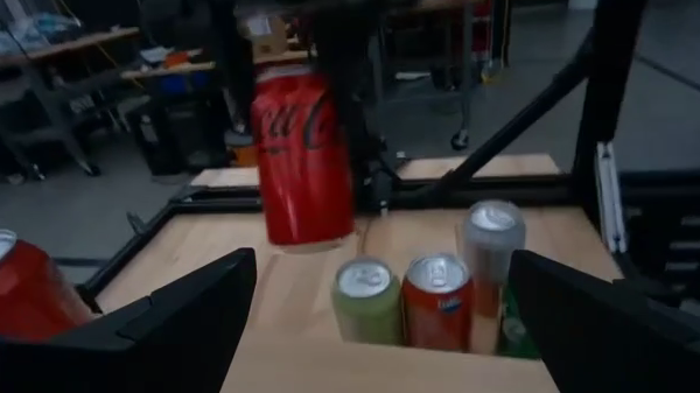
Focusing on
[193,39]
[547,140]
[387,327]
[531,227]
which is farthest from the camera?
[547,140]

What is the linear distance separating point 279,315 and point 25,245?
0.314 meters

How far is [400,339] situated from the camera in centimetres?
35.6

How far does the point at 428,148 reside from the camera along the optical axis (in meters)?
2.595

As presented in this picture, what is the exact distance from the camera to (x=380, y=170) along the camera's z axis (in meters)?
0.656

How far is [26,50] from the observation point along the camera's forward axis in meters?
2.764

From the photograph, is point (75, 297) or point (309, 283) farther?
point (309, 283)

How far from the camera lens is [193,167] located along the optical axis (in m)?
2.899

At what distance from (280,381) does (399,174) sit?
1.744 feet

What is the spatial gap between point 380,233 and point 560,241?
254 millimetres

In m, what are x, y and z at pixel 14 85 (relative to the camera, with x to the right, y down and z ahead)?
(-2.626, -0.866, 2.961)

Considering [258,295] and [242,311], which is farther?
[258,295]

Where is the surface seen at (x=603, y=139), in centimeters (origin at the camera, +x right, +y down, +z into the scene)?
(35.3, -7.9, 52.1)

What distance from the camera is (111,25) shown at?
3.798 meters

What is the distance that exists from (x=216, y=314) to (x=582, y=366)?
0.079 m

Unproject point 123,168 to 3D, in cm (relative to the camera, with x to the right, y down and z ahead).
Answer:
(-189.2, -23.2, 314.6)

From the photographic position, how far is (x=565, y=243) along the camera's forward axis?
51.3 cm

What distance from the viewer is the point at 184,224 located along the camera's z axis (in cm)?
69.1

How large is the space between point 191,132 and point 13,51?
52.81 inches

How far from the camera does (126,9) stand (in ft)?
12.596

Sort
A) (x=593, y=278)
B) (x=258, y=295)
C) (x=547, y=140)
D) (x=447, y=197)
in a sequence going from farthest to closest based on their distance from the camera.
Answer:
(x=547, y=140) → (x=447, y=197) → (x=258, y=295) → (x=593, y=278)

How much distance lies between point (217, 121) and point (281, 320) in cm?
268.7

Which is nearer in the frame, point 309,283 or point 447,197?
point 309,283
